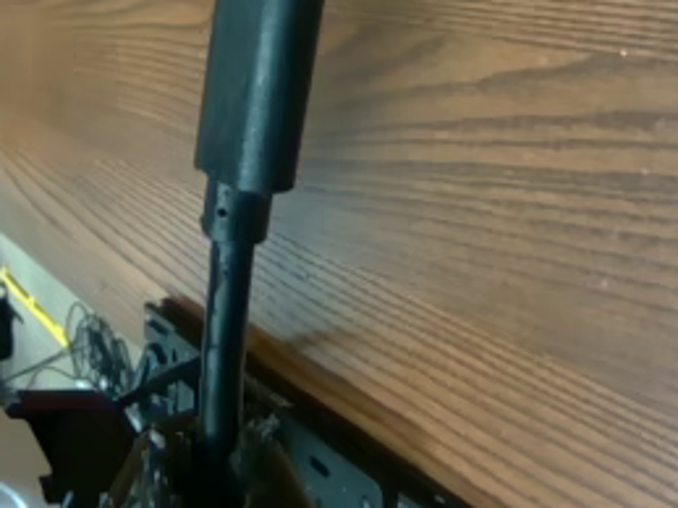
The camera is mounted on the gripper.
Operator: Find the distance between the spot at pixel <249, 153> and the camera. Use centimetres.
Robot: 8.9 cm
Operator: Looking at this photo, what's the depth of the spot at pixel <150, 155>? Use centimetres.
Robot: 58.5 cm
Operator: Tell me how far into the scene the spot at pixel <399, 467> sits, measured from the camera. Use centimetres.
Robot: 42.5 cm
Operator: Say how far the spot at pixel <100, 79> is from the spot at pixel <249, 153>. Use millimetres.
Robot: 578 mm
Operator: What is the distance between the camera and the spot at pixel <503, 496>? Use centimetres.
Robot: 38.5 cm
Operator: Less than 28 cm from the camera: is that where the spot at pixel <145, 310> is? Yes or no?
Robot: no
